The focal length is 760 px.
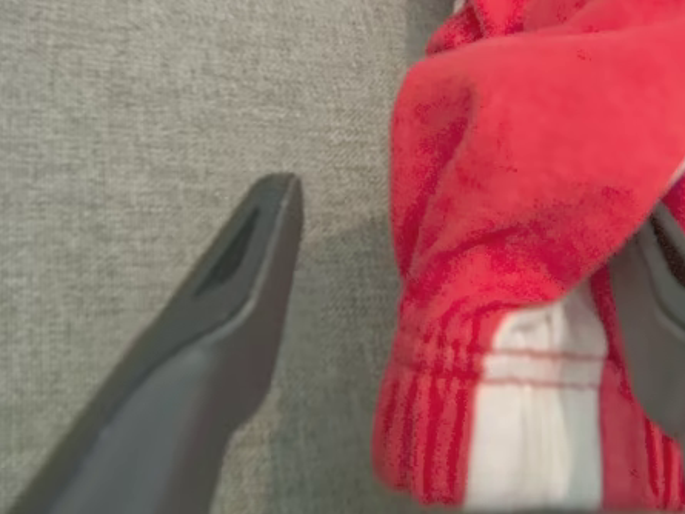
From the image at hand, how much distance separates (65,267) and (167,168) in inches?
0.97

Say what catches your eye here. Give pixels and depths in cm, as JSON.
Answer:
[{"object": "striped waistband", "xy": [525, 402], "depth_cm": 10.2}]

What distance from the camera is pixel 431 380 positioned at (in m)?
0.100

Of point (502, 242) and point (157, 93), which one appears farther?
point (157, 93)

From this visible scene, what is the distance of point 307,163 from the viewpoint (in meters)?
0.145

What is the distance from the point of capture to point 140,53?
0.469 feet

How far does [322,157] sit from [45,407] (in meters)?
0.065

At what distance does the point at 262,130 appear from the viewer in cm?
14.5

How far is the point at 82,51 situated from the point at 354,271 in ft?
0.210

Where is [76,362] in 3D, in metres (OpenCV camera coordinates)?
(-0.039, 0.015, 0.117)

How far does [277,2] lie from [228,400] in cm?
10.7

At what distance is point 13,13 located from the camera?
0.137 m

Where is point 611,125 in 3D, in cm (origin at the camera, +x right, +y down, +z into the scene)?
(3.7, -1.8, 9.9)

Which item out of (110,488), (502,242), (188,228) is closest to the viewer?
(110,488)

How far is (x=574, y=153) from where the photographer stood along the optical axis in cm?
9.8

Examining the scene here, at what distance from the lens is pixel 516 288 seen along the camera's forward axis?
0.099 metres

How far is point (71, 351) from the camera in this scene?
0.385 ft
